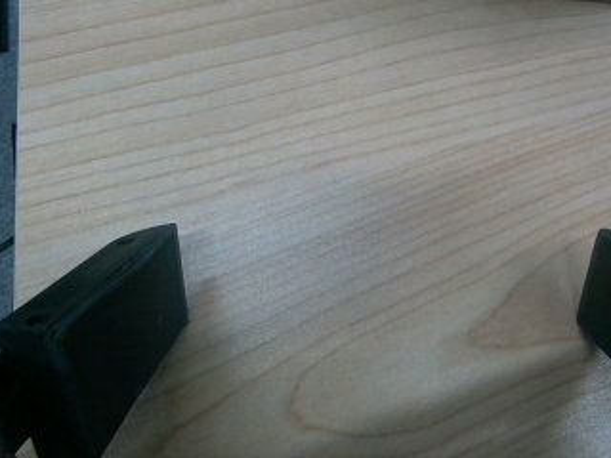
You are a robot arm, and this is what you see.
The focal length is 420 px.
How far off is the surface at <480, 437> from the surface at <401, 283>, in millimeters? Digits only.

38

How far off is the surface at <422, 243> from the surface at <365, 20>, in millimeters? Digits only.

84

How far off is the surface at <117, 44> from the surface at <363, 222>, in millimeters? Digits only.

103

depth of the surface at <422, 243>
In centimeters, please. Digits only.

10.6

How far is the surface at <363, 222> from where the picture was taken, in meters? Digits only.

0.109

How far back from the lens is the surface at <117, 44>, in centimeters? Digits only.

14.2

